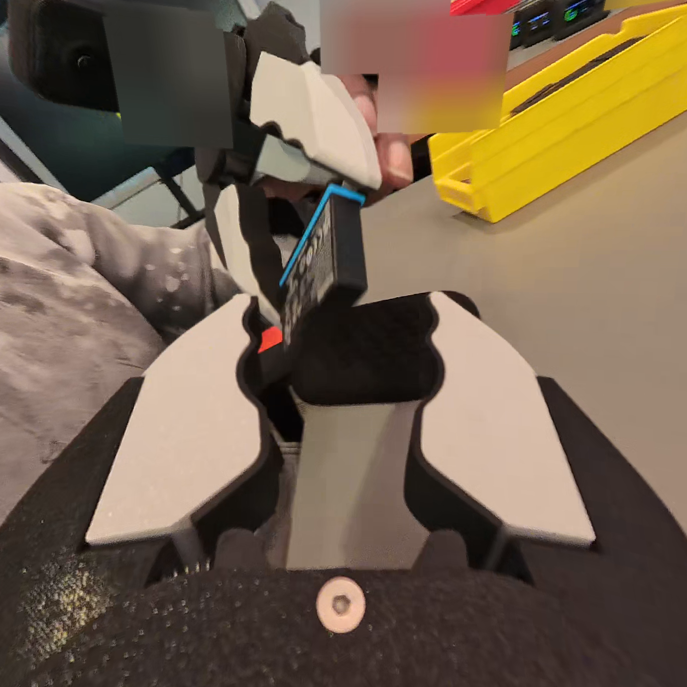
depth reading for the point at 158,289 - 0.412 m
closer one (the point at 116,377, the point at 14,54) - the point at 14,54
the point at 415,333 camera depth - 0.357 m
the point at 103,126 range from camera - 2.484 m
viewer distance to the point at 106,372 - 0.291 m
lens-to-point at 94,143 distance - 2.546 m
